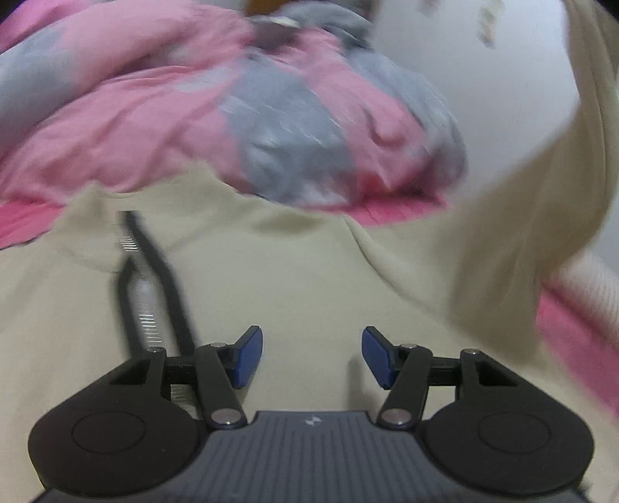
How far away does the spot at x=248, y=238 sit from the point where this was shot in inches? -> 9.2
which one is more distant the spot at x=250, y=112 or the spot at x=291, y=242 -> spot at x=250, y=112
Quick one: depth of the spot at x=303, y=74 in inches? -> 14.3
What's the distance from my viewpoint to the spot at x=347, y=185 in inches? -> 14.3
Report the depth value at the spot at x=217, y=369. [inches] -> 3.2
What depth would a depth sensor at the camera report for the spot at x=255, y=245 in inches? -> 9.0
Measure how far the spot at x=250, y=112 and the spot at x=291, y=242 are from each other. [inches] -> 7.6
